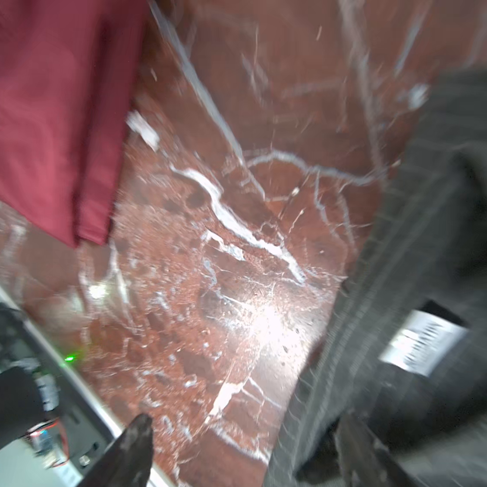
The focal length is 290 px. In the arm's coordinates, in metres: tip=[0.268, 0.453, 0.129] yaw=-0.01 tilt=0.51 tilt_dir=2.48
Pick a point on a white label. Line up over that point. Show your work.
White label: at (426, 337)
Spot straight below the gripper: (306, 315)
Offset right in the picture ≈ 0.064 m
Offset up in the picture ≈ 0.009 m, after correcting for the viewing angle (in raw pixels, the point is below the landing spot)
Picture right, in the arm's axes = (cos(yaw), sin(yaw)) = (cos(-0.01), sin(-0.01)) = (1.000, -0.010)
Picture up, in the arm's axes = (-sin(yaw), cos(yaw)) = (0.010, 1.000)
Move = offset right * picture right + offset up * picture up = 0.064 * (1.000, -0.010) + 0.009 * (0.010, 1.000) = (0.064, 0.008) m
Target = tip + move = (0.268, 0.453) + (0.064, 0.008) = (0.332, 0.461) m
Distance to move = sqrt(0.064^2 + 0.008^2) = 0.064 m
Lined up to begin with (within 0.02 m)? 0.064 >= 0.02, so no
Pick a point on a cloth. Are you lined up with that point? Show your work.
Cloth: at (18, 80)
Spot straight below the gripper: (306, 315)
Offset right in the picture ≈ -0.201 m
Offset up in the picture ≈ 0.150 m
Picture right, in the arm's axes = (cos(yaw), sin(yaw)) = (cos(-0.01), sin(-0.01)) = (1.000, -0.010)
Picture up, in the arm's axes = (-sin(yaw), cos(yaw)) = (0.010, 1.000)
Move = offset right * picture right + offset up * picture up = -0.201 * (1.000, -0.010) + 0.150 * (0.010, 1.000) = (-0.200, 0.152) m
Target = tip + move = (0.268, 0.453) + (-0.200, 0.152) = (0.068, 0.605) m
Distance to move = sqrt((-0.200)^2 + 0.152^2) = 0.251 m
Lined up (within 0.02 m)? 0.251 >= 0.02, so no
